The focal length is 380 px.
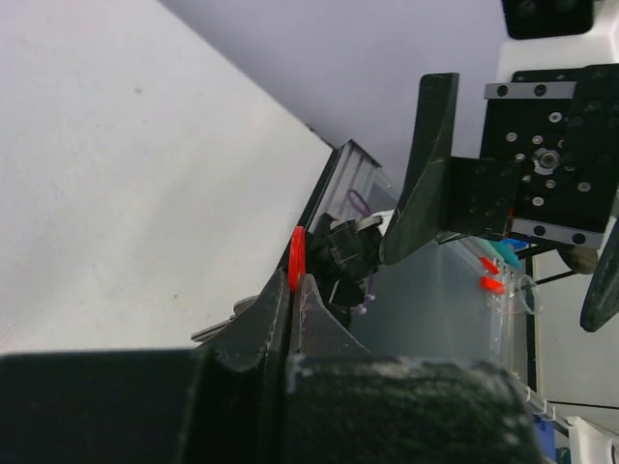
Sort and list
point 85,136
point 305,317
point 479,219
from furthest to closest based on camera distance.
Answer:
point 85,136 > point 479,219 > point 305,317

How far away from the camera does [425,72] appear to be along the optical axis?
0.632 meters

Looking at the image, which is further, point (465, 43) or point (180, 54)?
point (180, 54)

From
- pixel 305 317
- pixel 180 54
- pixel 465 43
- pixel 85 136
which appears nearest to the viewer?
pixel 305 317

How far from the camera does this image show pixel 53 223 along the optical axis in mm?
439

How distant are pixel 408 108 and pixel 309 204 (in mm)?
254

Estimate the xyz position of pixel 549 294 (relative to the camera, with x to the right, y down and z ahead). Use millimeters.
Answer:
(1601, 383, 2486)

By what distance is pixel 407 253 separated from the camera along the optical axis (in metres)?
0.222

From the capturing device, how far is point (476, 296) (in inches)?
34.56

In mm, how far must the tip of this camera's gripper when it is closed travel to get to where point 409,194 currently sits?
94

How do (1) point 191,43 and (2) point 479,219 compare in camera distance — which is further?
(1) point 191,43

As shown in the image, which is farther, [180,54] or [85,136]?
[180,54]

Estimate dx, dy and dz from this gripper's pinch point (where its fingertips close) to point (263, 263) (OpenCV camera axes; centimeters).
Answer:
(-6.2, 2.4, 43.3)

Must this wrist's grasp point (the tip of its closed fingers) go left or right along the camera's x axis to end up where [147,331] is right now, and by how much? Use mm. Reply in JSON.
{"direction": "left", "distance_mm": 188}

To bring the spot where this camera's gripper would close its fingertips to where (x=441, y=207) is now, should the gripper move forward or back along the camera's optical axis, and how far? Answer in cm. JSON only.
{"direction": "forward", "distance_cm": 9.2}

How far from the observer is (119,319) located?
0.443 meters

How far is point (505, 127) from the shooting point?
0.226 meters

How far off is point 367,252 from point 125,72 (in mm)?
442

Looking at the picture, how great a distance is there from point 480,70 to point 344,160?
285 mm

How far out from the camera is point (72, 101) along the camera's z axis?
50.1 centimetres

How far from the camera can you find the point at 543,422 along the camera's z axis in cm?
84.2

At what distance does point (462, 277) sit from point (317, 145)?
0.453m

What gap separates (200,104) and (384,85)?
0.321 metres

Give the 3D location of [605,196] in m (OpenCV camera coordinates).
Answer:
(0.157, -0.021, 0.197)

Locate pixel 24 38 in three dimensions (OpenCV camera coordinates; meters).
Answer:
(-0.372, -0.261, 0.495)

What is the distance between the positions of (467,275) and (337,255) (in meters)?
0.486

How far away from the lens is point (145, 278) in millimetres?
476
